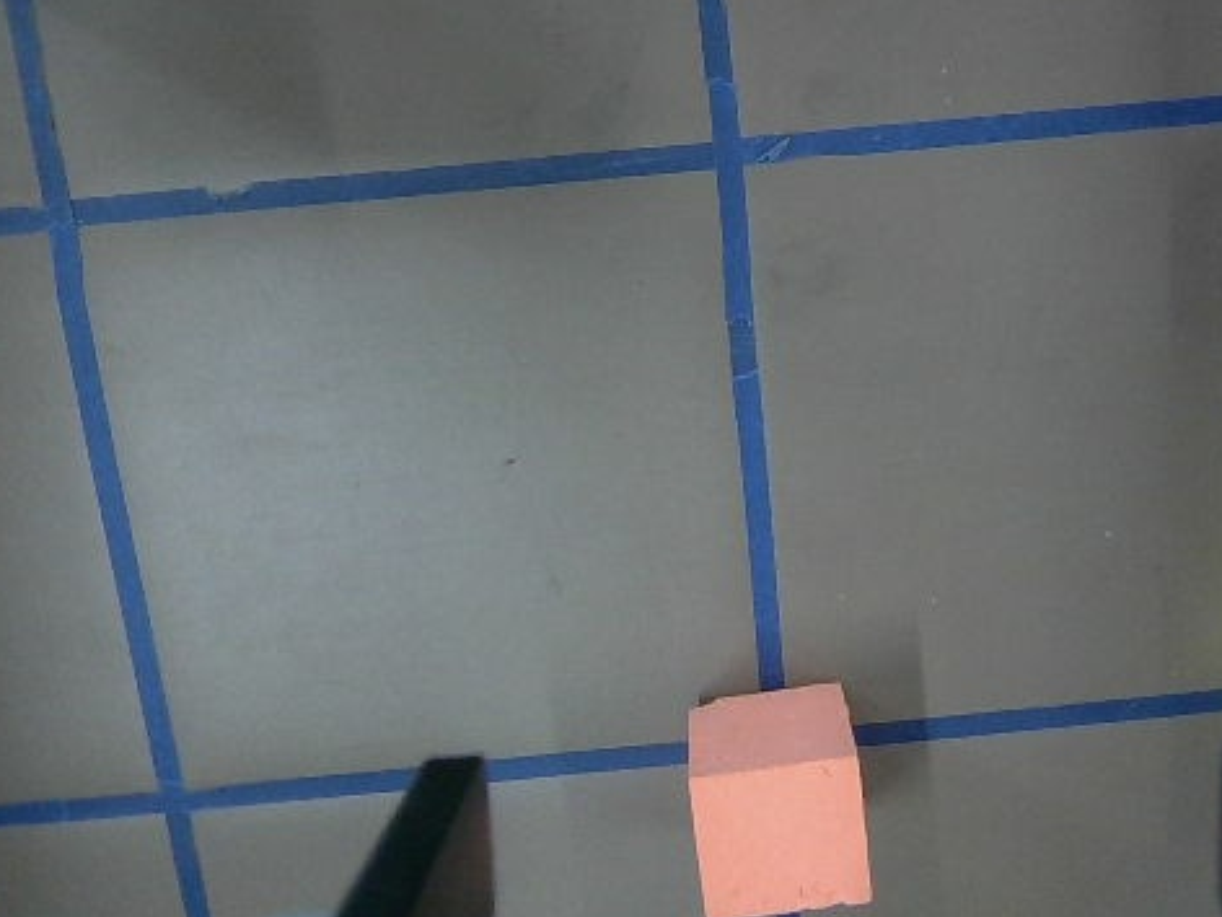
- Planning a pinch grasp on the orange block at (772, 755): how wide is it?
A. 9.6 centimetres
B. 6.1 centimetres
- B. 6.1 centimetres
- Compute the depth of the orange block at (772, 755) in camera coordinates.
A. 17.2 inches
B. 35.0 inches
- A. 17.2 inches
